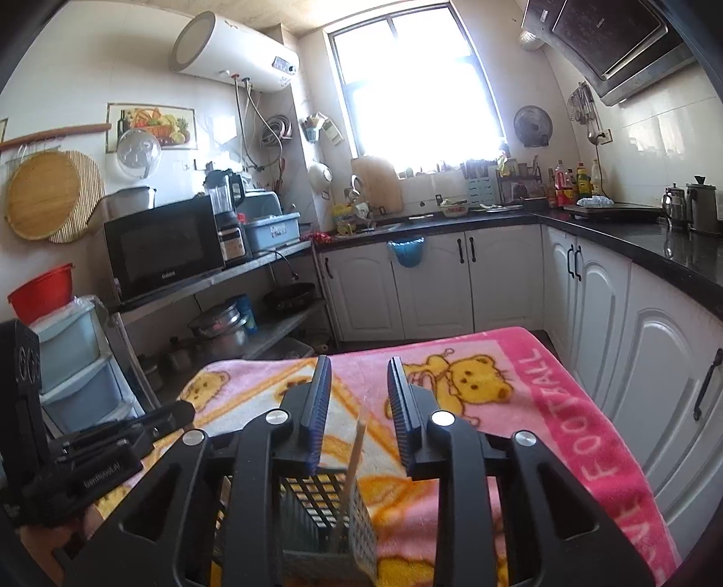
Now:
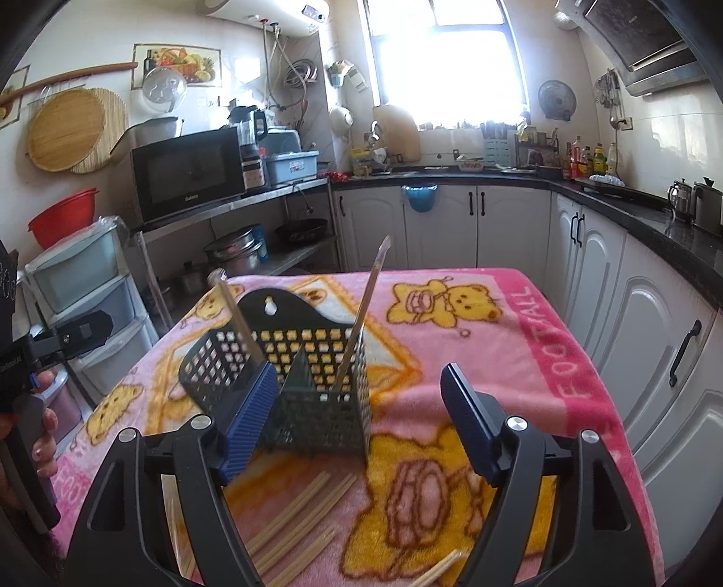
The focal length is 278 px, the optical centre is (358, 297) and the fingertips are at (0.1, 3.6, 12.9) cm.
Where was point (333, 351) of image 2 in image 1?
[325, 491]
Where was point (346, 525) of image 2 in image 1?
out of view
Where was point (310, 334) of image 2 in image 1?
[295, 480]
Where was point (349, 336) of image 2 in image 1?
[342, 480]
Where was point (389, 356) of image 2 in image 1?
[391, 462]
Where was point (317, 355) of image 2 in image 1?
[307, 494]
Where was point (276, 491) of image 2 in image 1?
out of view
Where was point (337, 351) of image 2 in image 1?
[329, 492]
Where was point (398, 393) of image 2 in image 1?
[405, 510]
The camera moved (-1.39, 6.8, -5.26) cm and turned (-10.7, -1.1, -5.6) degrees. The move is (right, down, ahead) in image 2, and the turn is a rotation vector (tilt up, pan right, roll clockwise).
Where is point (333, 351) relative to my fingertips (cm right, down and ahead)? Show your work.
Same point in image 1: (325, 491)
Lens distortion: too large to triangulate
Estimated depth ≈ 27.0 cm
Right of the camera = (x - centre x) * depth / focal length = (333 - 358) * 27.0 / 278 = -2.4 cm
Down from the camera = (y - centre y) * depth / focal length = (351 - 297) * 27.0 / 278 = 5.2 cm
From the fingertips = (right, down, depth) - fingertips = (-2.4, 5.2, 27.0) - (0.1, 3.6, 12.9) = (-2.5, 1.6, 14.1) cm
Would the fingertips close on that exact spot? no
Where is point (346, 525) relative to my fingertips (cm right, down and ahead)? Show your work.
Same point in image 1: out of view, so can't triangulate
Estimated depth ≈ 18.2 cm
Right of the camera ≈ -1.1 cm
Down from the camera ≈ 20.0 cm
From the fingertips = (right, down, depth) - fingertips = (-1.1, 20.0, 18.2) - (0.1, 3.6, 12.9) = (-1.2, 16.4, 5.3) cm
Would the fingertips close on that exact spot? no
